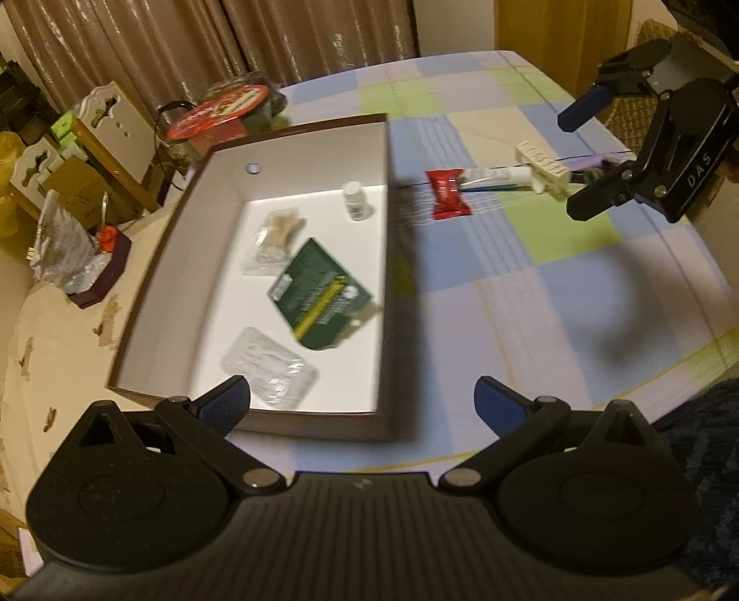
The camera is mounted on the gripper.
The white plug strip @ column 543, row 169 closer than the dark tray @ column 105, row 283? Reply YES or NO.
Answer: YES
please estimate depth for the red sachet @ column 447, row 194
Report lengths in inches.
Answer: 16.0 in
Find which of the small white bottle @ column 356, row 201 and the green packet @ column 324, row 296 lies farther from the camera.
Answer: The small white bottle
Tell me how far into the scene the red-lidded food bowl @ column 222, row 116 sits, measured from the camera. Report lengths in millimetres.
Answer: 501 mm
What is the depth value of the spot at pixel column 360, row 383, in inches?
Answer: 12.8 in
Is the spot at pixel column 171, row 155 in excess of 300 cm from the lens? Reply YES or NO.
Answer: NO
